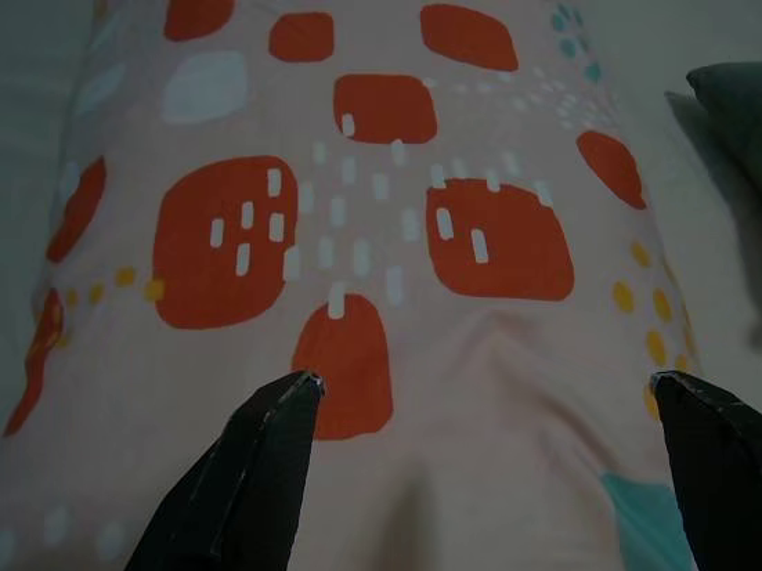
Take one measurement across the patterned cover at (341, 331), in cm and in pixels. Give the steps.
Actual size: about 31.5 cm
Opposite edges: (33, 331), (690, 331)
Size in pixels = 690 - 33 = 657 px
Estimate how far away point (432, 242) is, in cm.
24.1
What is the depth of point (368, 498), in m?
0.201
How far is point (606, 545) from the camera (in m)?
0.215
